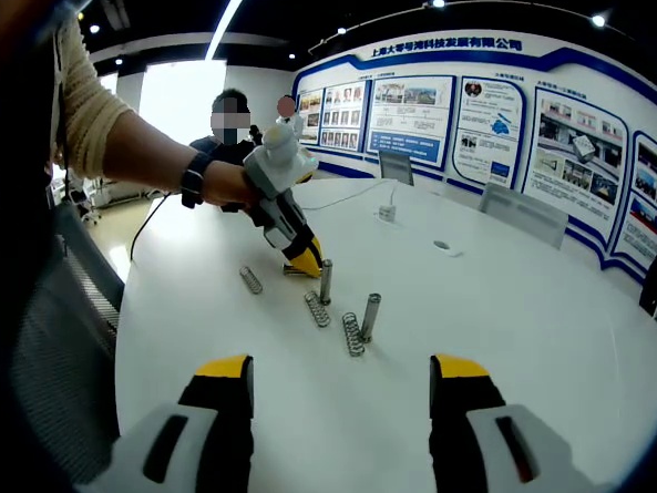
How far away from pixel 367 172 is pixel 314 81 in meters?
2.214

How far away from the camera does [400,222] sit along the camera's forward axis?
589mm

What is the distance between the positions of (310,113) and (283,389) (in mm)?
4412

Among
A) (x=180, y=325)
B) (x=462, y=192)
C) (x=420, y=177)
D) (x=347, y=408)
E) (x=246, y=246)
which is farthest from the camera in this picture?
(x=420, y=177)

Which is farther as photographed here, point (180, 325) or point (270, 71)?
point (270, 71)

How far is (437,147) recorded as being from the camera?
2050mm

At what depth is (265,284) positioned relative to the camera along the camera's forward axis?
30.6 centimetres

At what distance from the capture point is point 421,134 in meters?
2.157

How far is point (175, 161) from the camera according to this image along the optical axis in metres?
0.231

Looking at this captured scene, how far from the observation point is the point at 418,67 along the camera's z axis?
187.7 cm

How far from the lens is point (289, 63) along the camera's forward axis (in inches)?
148.03

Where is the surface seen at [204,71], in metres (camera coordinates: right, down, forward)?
(-2.344, -3.206, 2.941)

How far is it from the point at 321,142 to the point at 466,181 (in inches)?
100.33

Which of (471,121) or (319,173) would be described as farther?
(319,173)

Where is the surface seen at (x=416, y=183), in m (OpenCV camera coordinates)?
(0.962, -0.705, 2.400)

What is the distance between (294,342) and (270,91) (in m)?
5.048

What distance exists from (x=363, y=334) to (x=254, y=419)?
0.449ft

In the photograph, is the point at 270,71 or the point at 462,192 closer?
the point at 462,192

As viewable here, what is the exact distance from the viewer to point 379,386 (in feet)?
0.584

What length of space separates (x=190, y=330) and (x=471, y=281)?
42.1cm

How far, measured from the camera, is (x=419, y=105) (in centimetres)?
205.5

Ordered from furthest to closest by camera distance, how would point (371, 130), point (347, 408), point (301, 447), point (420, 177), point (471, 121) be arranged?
point (371, 130) > point (420, 177) > point (471, 121) > point (347, 408) > point (301, 447)

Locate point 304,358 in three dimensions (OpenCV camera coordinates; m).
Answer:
(-0.024, 0.106, 0.204)
